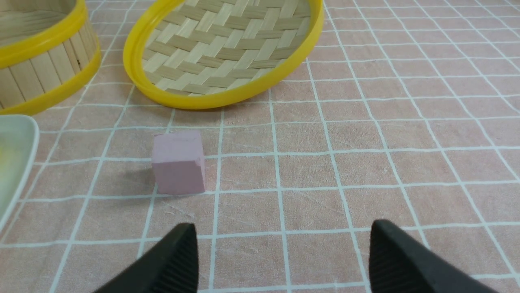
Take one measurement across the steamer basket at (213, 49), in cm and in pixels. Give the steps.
Physical span ≈ 20.6 cm
Edges: (123, 54), (307, 54)
Span in the image = 307 - 123 = 184 px
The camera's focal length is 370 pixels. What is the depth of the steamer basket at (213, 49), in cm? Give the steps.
Distance from the camera = focal length × physical span / span in the image = 370 × 20.6 / 184 = 41.4 cm
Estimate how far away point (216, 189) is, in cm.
29.2
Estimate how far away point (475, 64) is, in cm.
42.6
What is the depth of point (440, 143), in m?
0.327
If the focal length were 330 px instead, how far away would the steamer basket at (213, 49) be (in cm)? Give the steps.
Distance from the camera = focal length × physical span / span in the image = 330 × 20.6 / 184 = 36.9 cm
